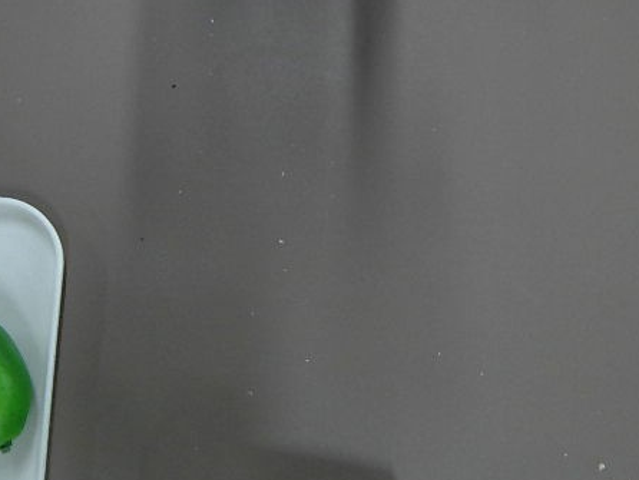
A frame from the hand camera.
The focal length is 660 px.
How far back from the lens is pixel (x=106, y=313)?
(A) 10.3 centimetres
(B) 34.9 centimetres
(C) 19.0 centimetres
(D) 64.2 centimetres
B
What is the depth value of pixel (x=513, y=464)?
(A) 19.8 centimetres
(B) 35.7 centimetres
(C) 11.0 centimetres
B
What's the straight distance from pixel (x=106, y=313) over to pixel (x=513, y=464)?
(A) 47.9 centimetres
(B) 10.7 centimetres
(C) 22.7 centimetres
C
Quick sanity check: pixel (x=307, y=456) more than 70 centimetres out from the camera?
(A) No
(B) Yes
A
